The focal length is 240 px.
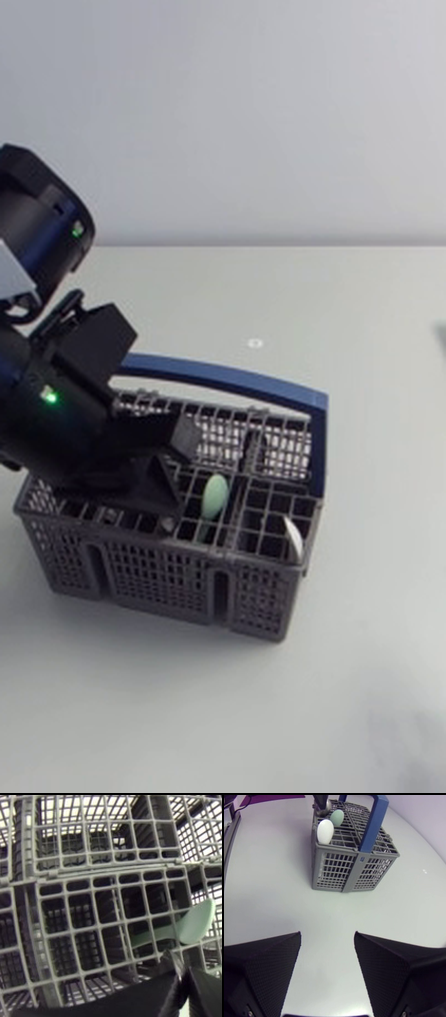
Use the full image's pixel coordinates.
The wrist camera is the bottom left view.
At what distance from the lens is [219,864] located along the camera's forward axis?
0.508 feet

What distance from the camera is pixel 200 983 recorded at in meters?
0.08

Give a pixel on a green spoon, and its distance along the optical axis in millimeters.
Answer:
(200, 921), 137 millimeters

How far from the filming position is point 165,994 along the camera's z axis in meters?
0.07

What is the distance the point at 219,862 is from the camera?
15.6 centimetres

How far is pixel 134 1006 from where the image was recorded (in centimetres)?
5.8
